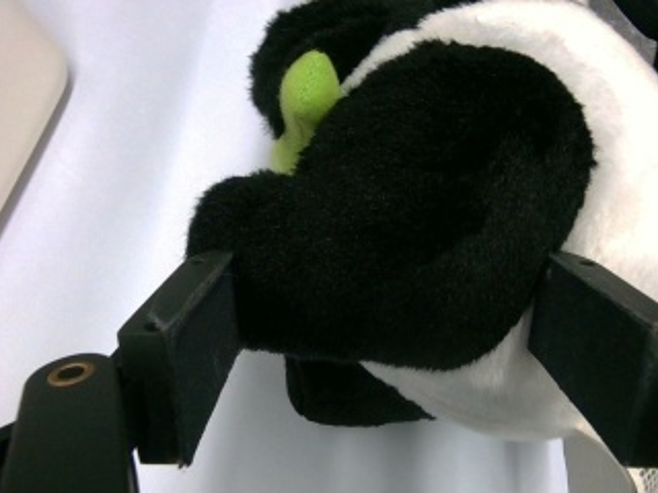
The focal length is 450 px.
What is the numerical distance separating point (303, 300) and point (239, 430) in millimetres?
147

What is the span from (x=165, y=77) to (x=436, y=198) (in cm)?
24.7

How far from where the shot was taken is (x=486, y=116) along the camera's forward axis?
0.107 metres

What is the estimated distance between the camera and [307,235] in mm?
96

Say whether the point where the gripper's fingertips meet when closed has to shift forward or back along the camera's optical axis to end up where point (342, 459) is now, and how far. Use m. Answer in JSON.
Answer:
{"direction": "forward", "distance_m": 0.088}

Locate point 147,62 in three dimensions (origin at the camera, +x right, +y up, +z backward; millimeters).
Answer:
(-120, 122, -297)

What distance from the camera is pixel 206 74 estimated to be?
0.940 feet

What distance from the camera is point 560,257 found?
0.088 metres

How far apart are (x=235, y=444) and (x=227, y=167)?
0.149 meters

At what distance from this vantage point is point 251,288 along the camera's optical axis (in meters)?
0.093

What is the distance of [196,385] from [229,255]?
28 millimetres

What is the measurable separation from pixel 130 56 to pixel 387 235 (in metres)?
0.274

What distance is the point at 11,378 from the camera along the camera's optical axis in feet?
0.769

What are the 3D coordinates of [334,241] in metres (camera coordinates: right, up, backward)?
(0.001, 0.001, -0.107)

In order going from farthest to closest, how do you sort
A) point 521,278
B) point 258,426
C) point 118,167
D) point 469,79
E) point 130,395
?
point 118,167 > point 258,426 > point 469,79 > point 521,278 > point 130,395

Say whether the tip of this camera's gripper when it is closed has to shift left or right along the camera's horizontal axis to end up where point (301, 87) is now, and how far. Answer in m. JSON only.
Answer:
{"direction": "left", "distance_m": 0.022}

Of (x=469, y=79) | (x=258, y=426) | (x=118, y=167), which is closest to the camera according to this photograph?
(x=469, y=79)

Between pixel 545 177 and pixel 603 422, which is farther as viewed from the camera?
pixel 545 177

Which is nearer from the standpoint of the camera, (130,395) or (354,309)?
(130,395)

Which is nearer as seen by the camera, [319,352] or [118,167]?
[319,352]

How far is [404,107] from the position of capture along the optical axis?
0.359 feet

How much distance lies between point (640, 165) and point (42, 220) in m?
0.292

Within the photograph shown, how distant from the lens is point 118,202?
262 mm

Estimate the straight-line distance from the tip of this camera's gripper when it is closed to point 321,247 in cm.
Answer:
2.0

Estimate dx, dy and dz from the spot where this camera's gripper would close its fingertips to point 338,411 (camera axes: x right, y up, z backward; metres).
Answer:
(-0.011, -0.054, -0.051)

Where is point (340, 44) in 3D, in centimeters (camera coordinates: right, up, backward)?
(0.4, 6.4, -13.9)

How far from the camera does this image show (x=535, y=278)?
3.55 inches
